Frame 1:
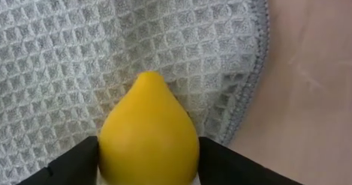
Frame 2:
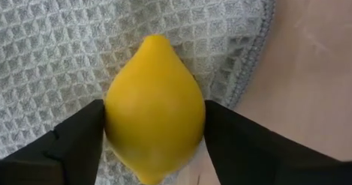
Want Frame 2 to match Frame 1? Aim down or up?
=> Up.
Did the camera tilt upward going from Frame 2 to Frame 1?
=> Yes.
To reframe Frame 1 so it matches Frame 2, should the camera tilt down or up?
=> Down.
